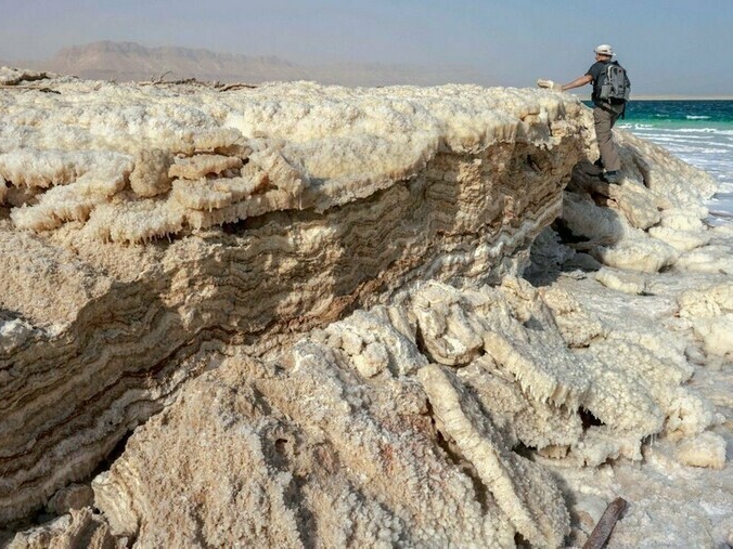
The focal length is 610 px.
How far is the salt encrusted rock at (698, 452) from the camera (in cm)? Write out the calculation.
Edges: (675, 451), (726, 451)
True span ≈ 29.8 cm
Span in the image = 726 - 675 = 51 px
Depth = focal length × true span / span in the image = 610 × 29.8 / 51 = 356.4 cm
